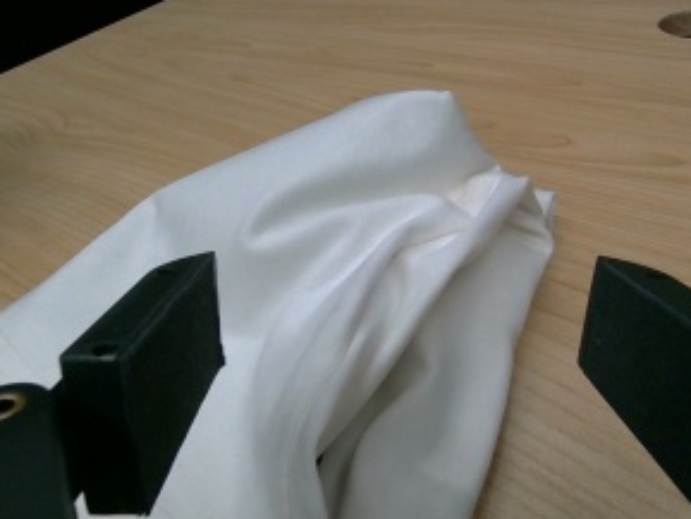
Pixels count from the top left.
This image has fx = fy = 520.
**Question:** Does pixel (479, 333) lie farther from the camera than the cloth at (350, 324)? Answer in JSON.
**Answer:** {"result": true}

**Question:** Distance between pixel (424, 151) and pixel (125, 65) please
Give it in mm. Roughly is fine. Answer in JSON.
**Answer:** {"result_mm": 398}

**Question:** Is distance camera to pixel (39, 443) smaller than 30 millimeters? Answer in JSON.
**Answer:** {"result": false}

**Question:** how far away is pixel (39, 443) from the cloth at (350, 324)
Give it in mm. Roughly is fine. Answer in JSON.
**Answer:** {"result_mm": 80}

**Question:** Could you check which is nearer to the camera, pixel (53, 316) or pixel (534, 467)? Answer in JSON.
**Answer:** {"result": "pixel (534, 467)"}

